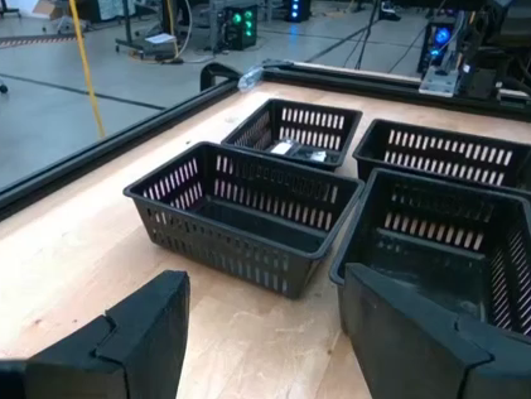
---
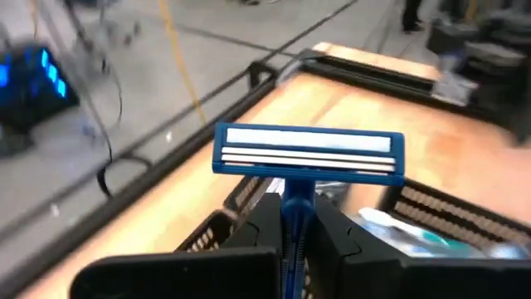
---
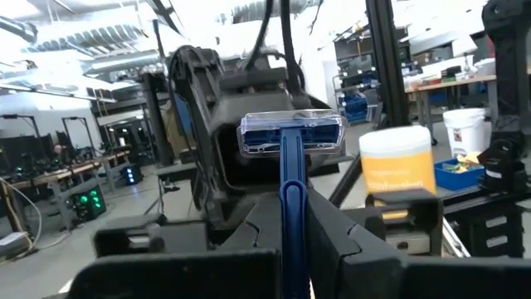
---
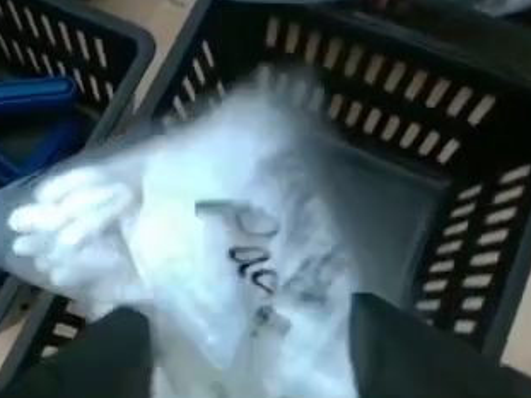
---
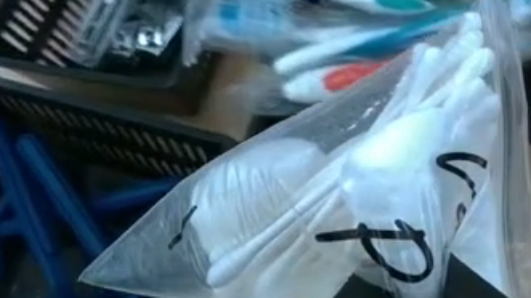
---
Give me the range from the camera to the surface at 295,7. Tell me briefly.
About 23.8 cm.
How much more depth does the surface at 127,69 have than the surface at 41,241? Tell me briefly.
6.0 cm more distance.
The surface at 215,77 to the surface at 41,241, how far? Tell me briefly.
Somewhere around 12.5 cm.
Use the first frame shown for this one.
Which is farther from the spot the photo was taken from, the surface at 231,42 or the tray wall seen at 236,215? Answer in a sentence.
It's the surface at 231,42.
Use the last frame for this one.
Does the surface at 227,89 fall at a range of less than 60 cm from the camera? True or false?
true
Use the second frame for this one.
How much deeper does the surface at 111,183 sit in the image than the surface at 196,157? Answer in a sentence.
My estimate is 104.6 cm.
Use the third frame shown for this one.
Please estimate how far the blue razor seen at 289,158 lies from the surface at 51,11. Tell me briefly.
About 543.6 cm apart.
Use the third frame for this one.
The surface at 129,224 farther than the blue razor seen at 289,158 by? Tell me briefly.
About 3.1 cm further away.
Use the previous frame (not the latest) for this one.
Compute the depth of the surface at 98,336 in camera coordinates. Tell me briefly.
8.0 cm from the camera.
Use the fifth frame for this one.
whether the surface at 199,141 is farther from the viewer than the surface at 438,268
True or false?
true
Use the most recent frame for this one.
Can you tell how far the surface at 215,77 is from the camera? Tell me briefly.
Estimated at 31.5 cm.
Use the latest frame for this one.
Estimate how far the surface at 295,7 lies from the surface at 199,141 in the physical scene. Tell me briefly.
About 7.4 cm apart.
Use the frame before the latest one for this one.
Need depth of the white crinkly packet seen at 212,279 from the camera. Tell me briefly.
12.3 cm or so.
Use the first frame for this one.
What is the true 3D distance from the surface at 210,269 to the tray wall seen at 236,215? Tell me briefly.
Close to 7.7 cm.
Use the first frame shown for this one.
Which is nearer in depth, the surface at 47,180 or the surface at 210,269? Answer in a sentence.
It looks like the surface at 210,269 is nearer.
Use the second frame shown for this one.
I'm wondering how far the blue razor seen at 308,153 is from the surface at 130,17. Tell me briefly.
Best guess: 449.2 cm.
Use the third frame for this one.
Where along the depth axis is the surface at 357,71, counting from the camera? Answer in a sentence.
I'd estimate 541.1 cm.
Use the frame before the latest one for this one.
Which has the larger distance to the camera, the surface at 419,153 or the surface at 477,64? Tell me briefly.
Probably the surface at 419,153.
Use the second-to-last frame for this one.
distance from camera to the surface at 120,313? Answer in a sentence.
I'd say 9.0 cm.
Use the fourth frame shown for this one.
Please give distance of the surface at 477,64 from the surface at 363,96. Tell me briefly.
Around 3.8 cm.
